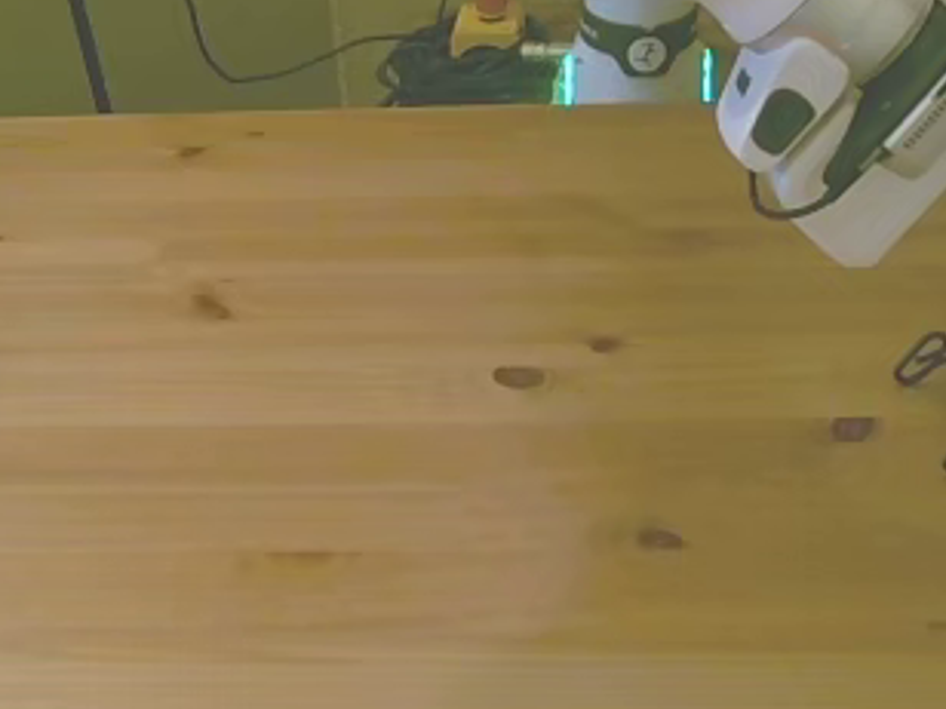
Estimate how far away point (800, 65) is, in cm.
54.1
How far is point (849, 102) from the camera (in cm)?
56.1
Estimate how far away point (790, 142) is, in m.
0.561
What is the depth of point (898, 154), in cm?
57.6
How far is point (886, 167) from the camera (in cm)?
57.8
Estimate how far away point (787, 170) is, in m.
0.572
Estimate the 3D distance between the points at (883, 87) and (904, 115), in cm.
2.5
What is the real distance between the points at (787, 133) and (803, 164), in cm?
2.1
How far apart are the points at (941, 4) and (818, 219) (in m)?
0.114
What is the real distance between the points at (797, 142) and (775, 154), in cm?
1.1
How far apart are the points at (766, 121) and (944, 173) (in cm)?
9.5
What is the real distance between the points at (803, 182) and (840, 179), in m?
0.020
